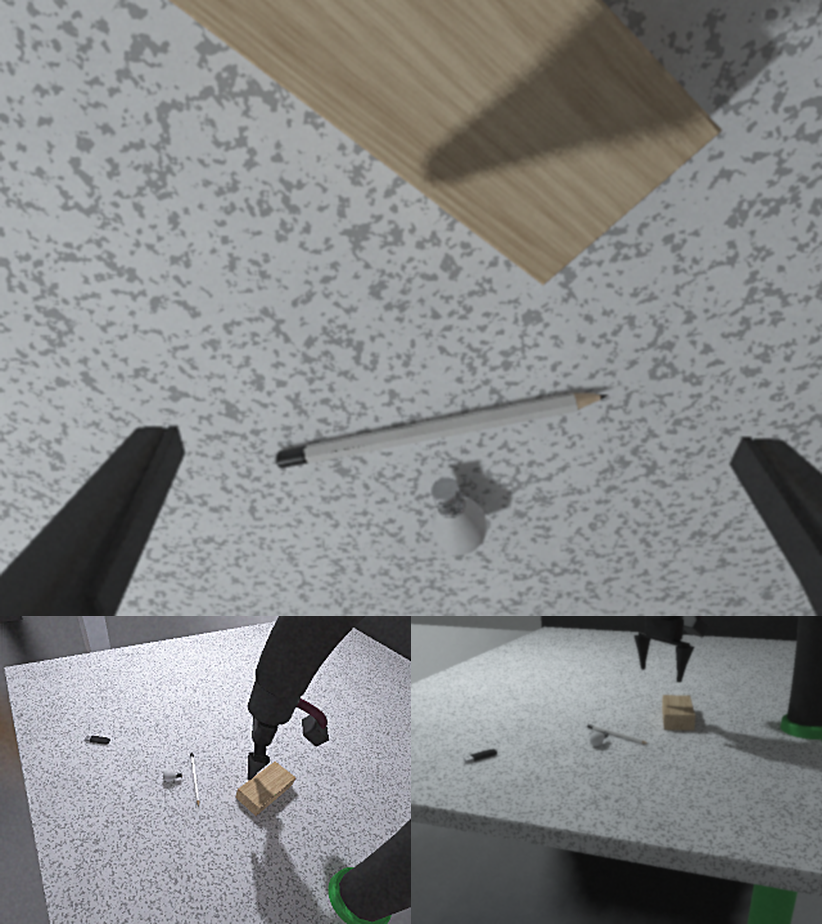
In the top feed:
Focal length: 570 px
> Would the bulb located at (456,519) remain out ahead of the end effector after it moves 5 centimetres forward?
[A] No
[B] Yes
B
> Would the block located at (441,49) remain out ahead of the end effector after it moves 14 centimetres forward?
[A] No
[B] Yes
A
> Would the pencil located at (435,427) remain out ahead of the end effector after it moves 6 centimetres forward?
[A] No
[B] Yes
B
